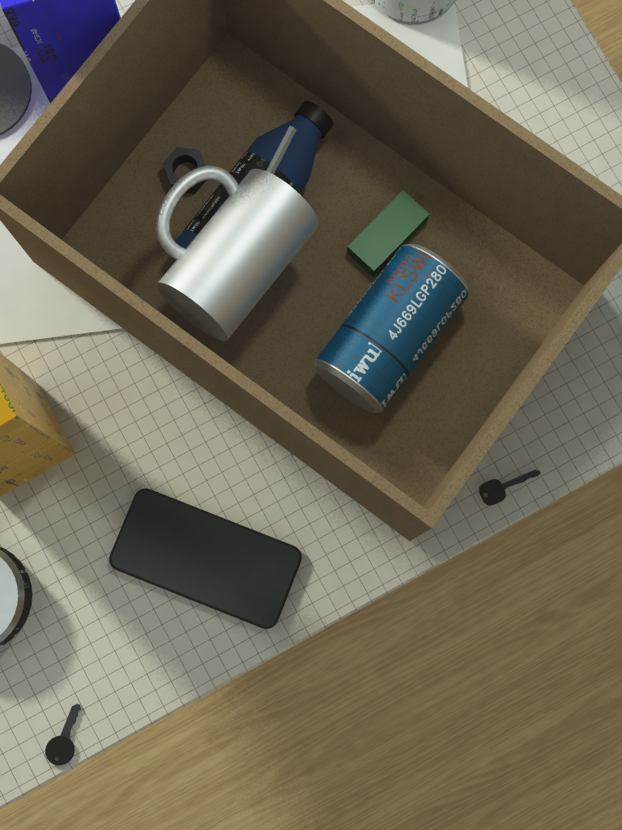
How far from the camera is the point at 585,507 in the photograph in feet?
5.153

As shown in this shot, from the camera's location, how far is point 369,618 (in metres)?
1.548

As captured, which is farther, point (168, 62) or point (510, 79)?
point (510, 79)

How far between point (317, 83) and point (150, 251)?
0.193 metres

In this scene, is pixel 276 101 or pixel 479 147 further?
pixel 276 101

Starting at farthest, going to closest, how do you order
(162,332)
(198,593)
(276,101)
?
(276,101)
(198,593)
(162,332)

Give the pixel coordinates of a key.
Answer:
(63, 741)

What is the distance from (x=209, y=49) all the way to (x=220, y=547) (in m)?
0.411

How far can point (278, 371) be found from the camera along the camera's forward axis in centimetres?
97.0

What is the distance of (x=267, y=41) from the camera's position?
97.3 centimetres

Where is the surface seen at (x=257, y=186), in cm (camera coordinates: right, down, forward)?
(-3.9, -16.7, 88.1)

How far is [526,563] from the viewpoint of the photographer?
1.559m

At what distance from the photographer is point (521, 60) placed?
3.338 ft

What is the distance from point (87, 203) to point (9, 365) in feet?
0.608

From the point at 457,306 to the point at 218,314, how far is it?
0.193 metres

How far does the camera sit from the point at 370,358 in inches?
35.63

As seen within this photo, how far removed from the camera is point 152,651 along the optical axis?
941 mm

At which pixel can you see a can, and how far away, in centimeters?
(392, 327), 90.9 centimeters

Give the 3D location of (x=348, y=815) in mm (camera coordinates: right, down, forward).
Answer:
(47, 500, 1510)
